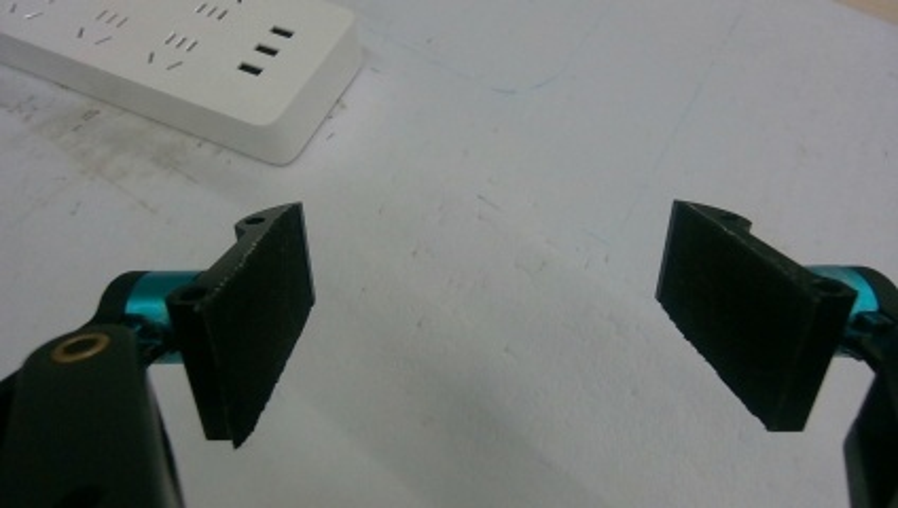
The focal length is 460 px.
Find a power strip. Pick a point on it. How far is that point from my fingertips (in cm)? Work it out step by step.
Where the fingertips would meet: pixel (484, 280), depth ≈ 11.2 cm
Power strip: pixel (191, 64), depth ≈ 21.8 cm
Ahead = object depth − fingertip depth = 21.8 − 11.2 = 10.6 cm
Right of the fingertips ≈ -13.1 cm
Down from the fingertips ≈ -9.7 cm
Distance = √(ahead² + right² + down²) = √(10.6² + (-13.1)² + (-9.7)²) = 19.4 cm
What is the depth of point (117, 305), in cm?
7.9
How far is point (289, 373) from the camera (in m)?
0.184
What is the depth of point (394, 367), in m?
0.186
